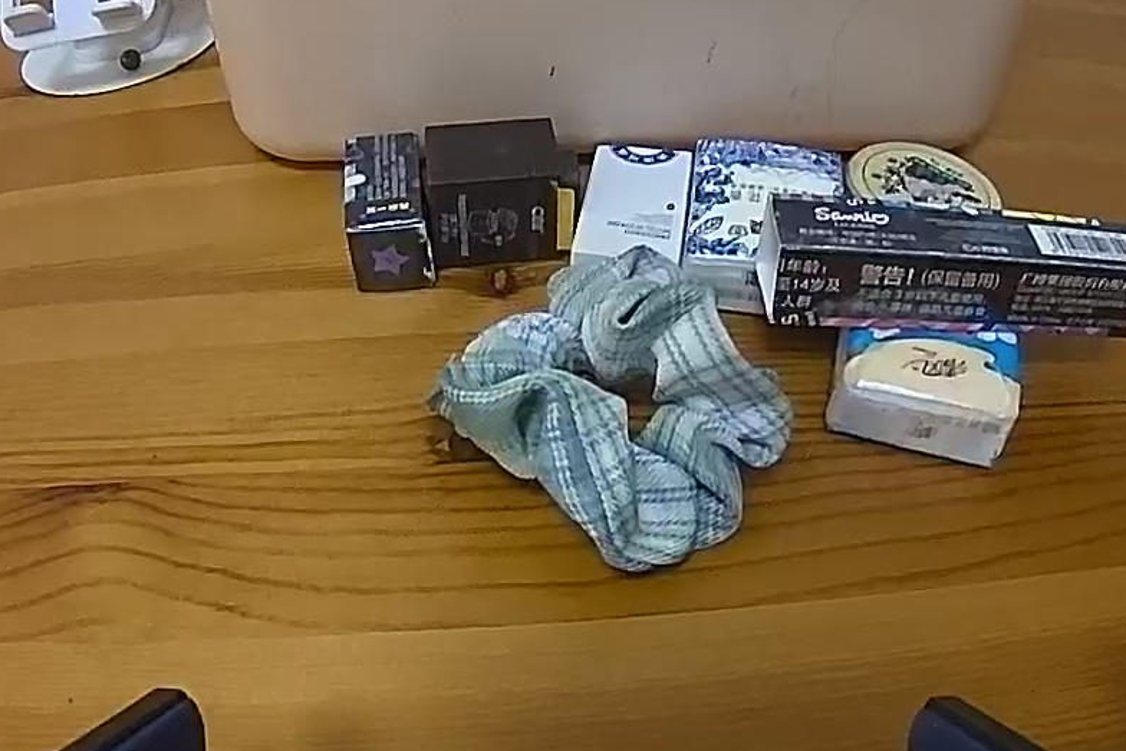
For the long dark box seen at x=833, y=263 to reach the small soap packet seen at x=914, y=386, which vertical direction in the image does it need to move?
Down.
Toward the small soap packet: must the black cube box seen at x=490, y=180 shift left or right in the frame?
Right.
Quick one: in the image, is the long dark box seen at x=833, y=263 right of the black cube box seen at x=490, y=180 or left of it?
Right.
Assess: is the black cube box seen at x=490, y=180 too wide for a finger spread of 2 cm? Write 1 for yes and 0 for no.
1
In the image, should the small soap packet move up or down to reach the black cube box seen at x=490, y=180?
Up.
